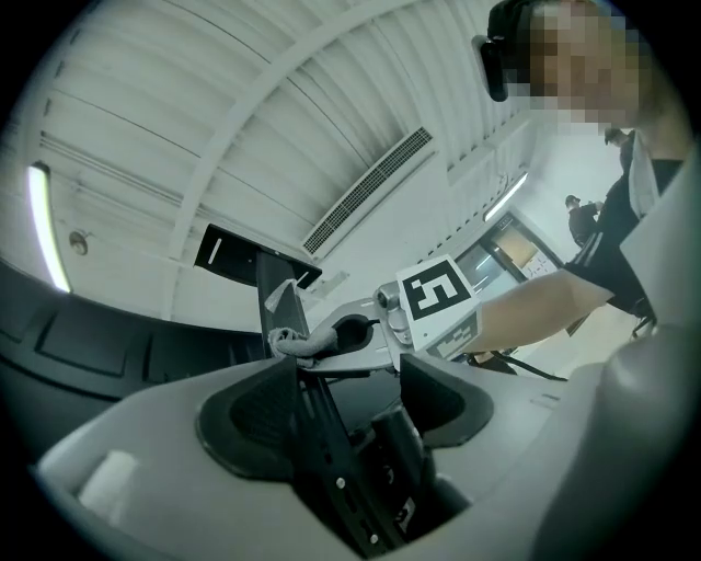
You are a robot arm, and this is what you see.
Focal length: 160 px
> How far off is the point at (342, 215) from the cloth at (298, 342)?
My estimate is 1.251 metres.
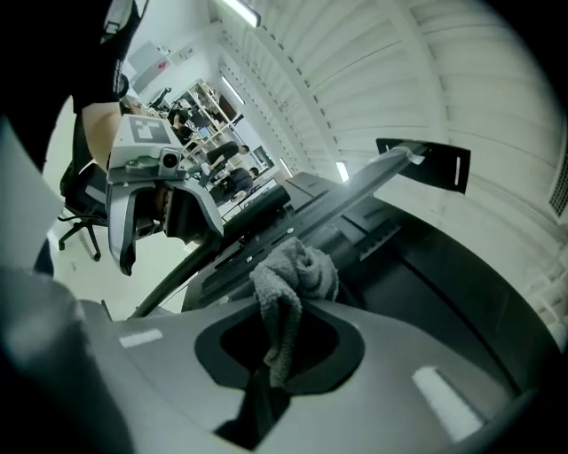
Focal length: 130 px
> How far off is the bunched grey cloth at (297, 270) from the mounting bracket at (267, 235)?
My estimate is 0.175 metres.
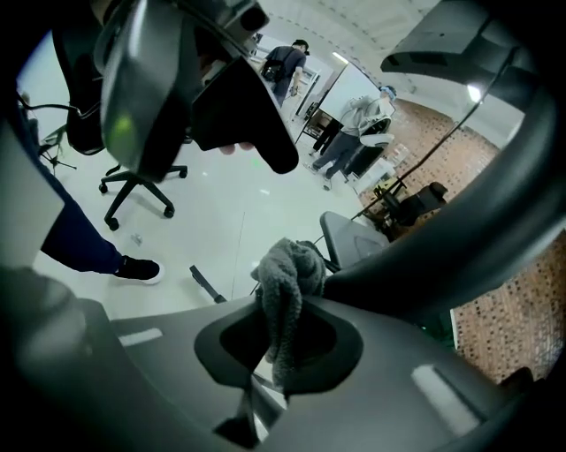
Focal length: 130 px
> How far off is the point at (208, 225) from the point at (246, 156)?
My estimate is 0.999 metres.
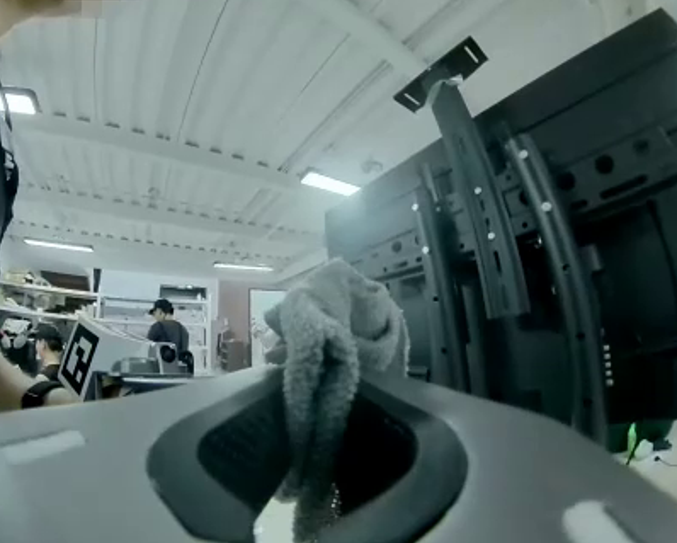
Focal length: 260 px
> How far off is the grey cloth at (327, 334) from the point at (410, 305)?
My estimate is 0.604 metres.
